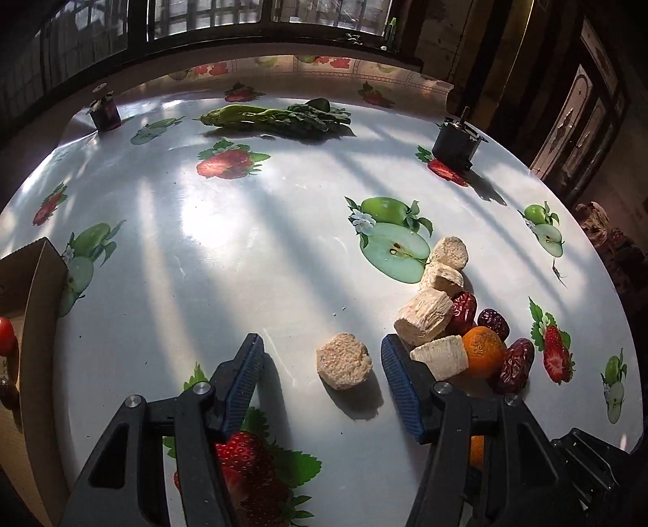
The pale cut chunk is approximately 26 mm in width.
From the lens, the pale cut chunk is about 109 mm away.
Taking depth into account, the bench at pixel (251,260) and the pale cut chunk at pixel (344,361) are 86 mm apart.
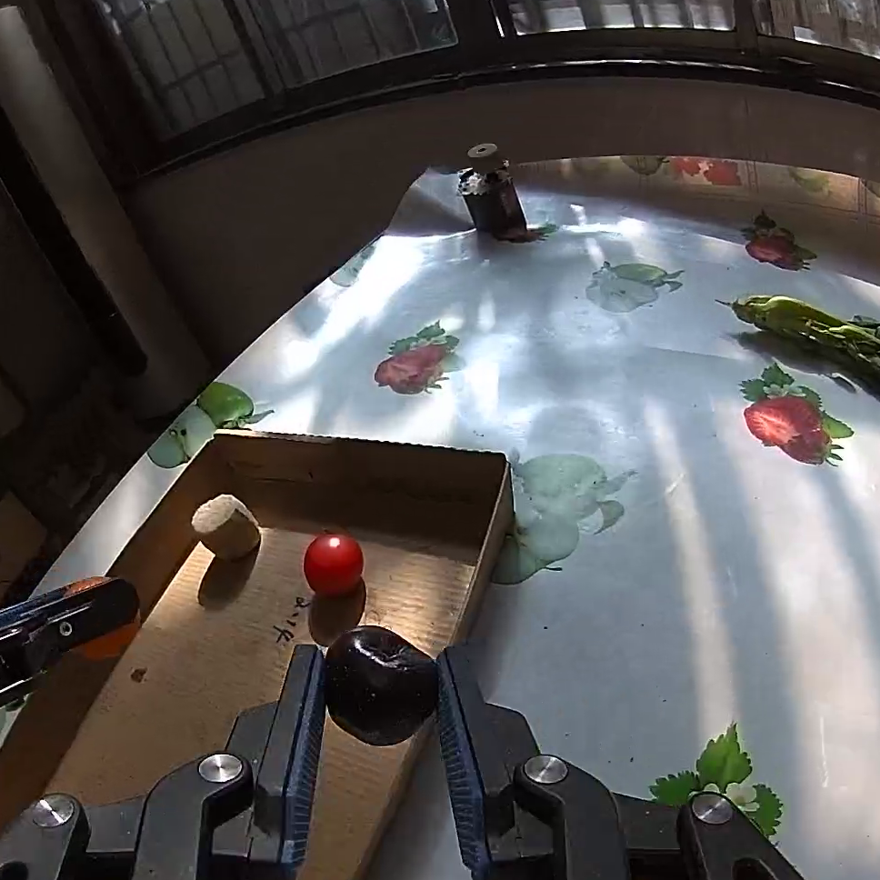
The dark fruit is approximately 27 mm in width.
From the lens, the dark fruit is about 113 mm away.
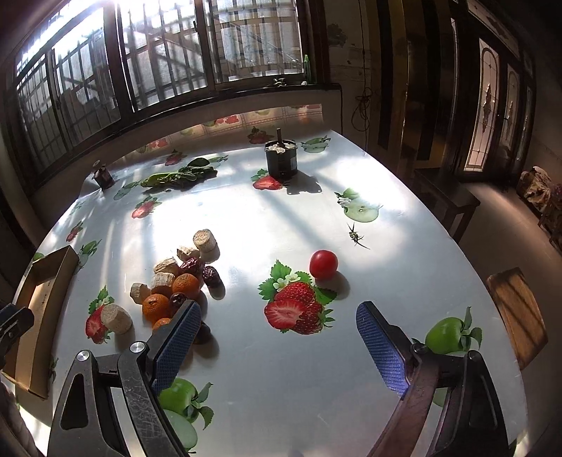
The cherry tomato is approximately 30 mm in width.
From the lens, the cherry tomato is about 211 mm away.
